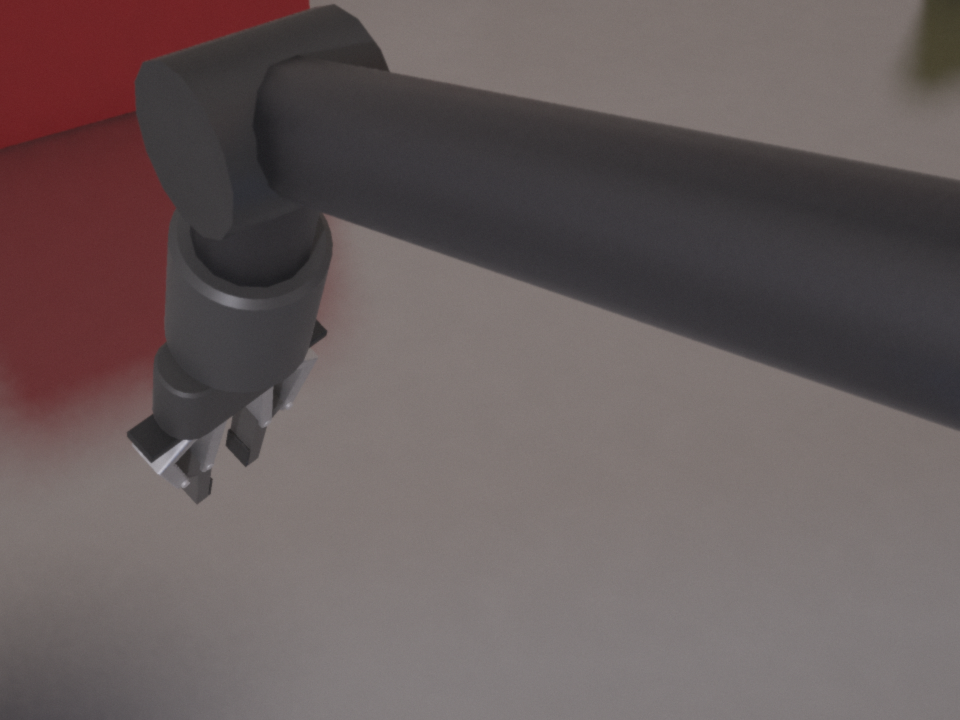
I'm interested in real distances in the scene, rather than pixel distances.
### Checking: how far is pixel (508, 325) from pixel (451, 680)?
0.69 meters

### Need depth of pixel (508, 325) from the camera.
2.03 meters

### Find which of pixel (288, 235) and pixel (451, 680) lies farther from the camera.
Pixel (451, 680)

